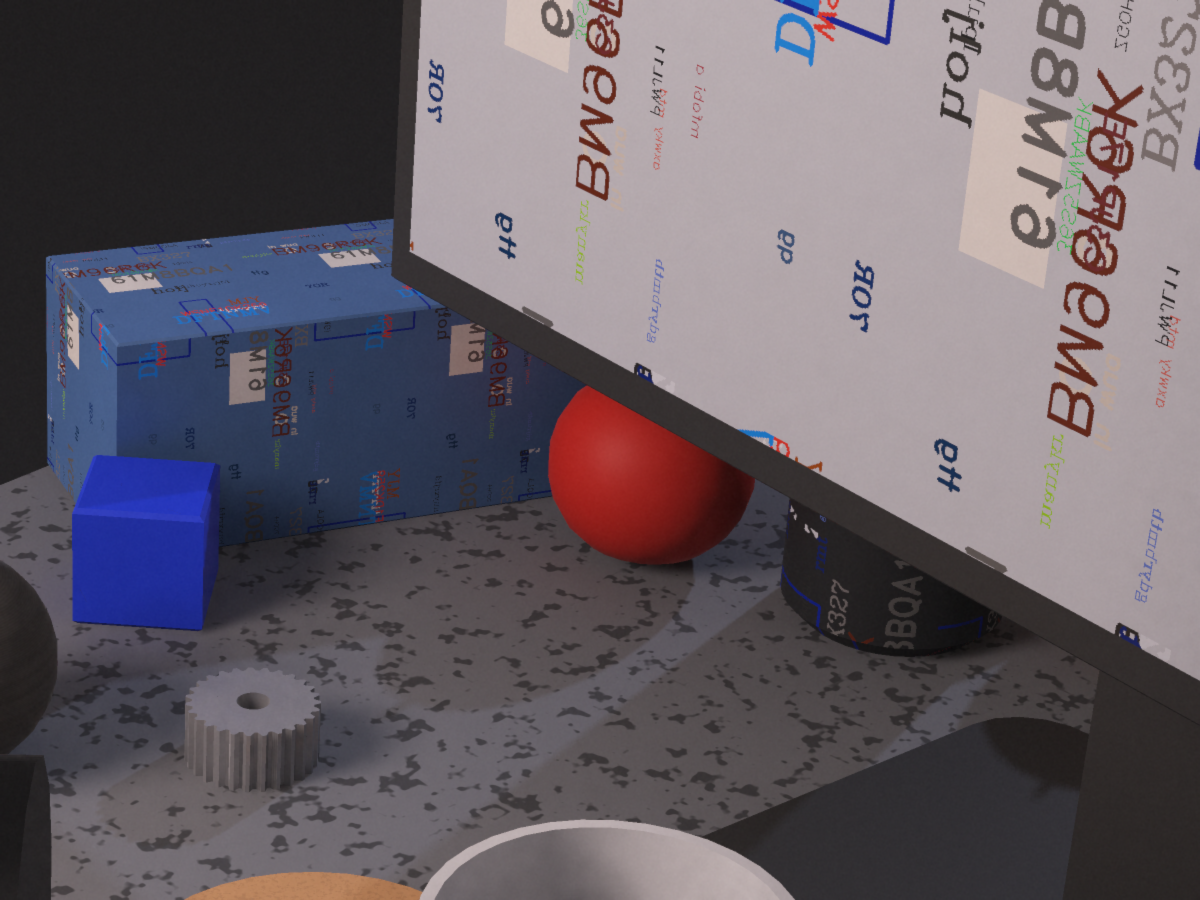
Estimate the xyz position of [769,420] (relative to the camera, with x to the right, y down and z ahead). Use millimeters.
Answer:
(44, -8, 799)

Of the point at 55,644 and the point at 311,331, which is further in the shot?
the point at 311,331

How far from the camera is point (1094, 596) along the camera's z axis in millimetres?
725

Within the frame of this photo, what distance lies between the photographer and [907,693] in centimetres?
89.4

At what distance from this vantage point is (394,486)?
3.160 ft

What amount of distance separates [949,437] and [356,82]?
305.3 centimetres

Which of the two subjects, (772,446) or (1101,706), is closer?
(1101,706)

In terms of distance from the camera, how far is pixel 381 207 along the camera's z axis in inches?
132.99

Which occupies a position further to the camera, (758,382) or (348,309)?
(348,309)

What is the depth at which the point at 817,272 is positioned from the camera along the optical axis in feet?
2.533

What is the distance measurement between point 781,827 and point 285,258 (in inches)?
10.63

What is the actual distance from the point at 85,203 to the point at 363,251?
240.7 centimetres

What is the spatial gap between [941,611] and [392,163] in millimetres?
2650

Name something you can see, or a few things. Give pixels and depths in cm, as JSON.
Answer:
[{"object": "gear", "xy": [252, 729], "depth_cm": 81.7}]

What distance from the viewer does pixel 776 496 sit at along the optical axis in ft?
3.296

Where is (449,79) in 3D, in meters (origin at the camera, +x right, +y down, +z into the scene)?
(-0.043, -0.105, 0.871)

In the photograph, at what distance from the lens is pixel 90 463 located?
94.2 centimetres

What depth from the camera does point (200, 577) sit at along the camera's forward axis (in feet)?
2.914
